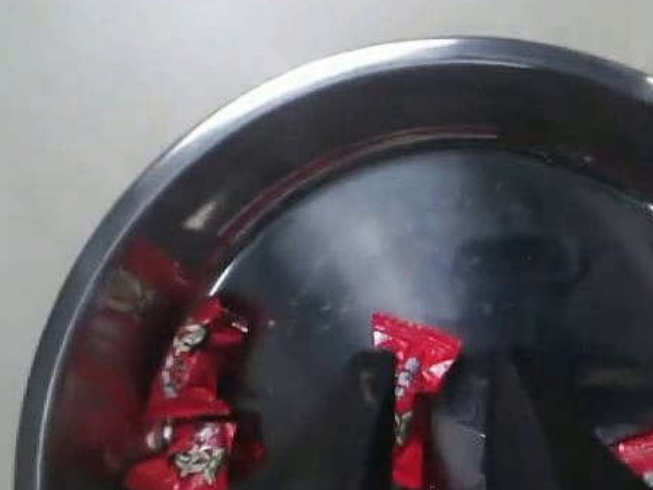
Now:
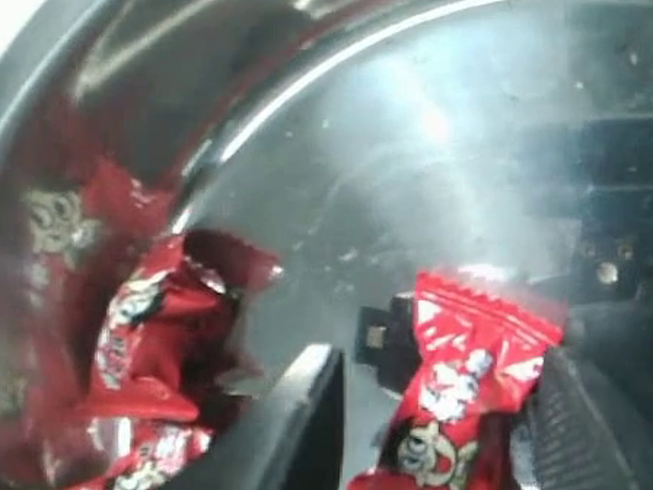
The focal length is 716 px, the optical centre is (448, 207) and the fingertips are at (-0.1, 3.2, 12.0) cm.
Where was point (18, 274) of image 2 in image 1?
[100, 329]
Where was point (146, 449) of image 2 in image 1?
[193, 437]
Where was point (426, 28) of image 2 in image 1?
[366, 171]
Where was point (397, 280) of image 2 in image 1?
[357, 321]
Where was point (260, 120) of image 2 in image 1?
[264, 227]
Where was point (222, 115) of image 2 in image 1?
[242, 224]
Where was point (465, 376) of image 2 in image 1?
[404, 372]
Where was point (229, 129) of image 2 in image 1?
[245, 232]
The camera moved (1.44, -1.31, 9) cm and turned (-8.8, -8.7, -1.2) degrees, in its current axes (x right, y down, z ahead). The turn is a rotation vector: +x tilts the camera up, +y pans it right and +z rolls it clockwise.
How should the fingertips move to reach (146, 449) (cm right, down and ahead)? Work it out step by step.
Same point in image 1: (193, 437)
Lens distortion: small
Without the rotation = (193, 437) rotated by (8.8, 8.7, 1.2) degrees = (314, 310)
Shift in x = 314 - 146 = 168 px
Pixels from centre = 314 - 448 = -134 px
Depth = (focal length × move right - pixels from centre × move ahead) / shift = (716 × 1.44 - (-134) × 9) / 168 = (1031.04 - (-1206)) / 168 = 2237.04 / 168 = 13.3 cm
Right of the camera = (x - centre x) × depth / focal length = (146 - 448) × 13.3 / 716 = -5.6 cm
Down from the camera = (y - centre y) × depth / focal length = (449 - 207) × 13.3 / 716 = 4.5 cm
Offset = (right, down, depth) - fingertips = (-5.6, 4.5, 13.3) - (-0.1, 3.2, 12.0) = (-5.5, 1.3, 1.3) cm
Would the fingertips close on that exact spot? no
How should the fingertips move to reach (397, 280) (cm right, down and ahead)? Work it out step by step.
Same point in image 1: (357, 321)
Lens distortion: small
Without the rotation = (357, 321) rotated by (8.8, 8.7, 1.2) degrees = (466, 209)
Shift in y = 209 - 280 = -71 px
Pixels from centre = 209 - 207 = 2 px
Depth = (focal length × move down - pixels from centre × move ahead) / shift = (716 × (-1.31) - 2 × 9) / (-71) = (-937.96 - 18) / (-71) = -955.96 / (-71) = 13.5 cm
Right of the camera = (x - centre x) × depth / focal length = (397 - 448) × 13.5 / 716 = -1.0 cm
Down from the camera = (y - centre y) × depth / focal length = (280 - 207) × 13.5 / 716 = 1.4 cm
Offset = (right, down, depth) - fingertips = (-1.0, 1.4, 13.5) - (-0.1, 3.2, 12.0) = (-0.9, -1.8, 1.5) cm
Would the fingertips close on that exact spot? no
